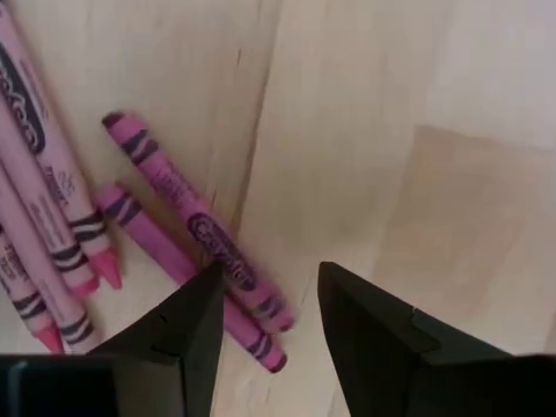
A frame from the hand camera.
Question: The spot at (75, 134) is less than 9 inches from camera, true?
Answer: Yes.

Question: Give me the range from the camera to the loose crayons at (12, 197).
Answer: 3.6 inches.

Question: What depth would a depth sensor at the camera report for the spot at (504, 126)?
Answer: 4.7 inches.

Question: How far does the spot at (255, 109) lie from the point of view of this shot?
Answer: 4.1 inches.

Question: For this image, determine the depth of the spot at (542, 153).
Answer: 4.9 inches.

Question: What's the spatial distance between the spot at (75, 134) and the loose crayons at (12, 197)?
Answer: 0.9 inches.

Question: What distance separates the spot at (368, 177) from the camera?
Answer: 4.6 inches.

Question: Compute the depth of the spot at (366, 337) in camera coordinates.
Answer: 3.0 inches.

